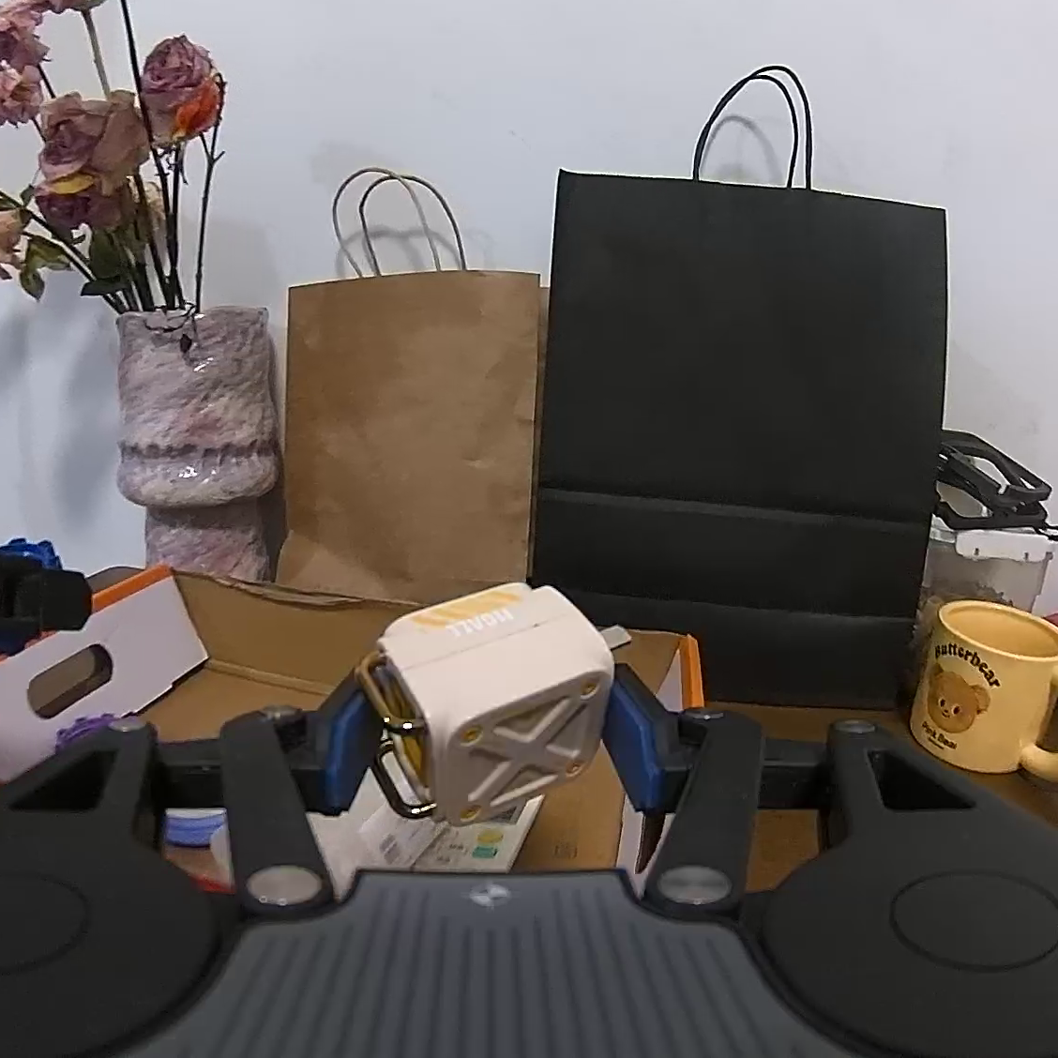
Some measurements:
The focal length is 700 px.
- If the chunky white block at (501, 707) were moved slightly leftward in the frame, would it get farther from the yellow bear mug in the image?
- Yes.
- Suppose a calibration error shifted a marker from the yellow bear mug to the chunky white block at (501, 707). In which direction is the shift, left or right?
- Left.
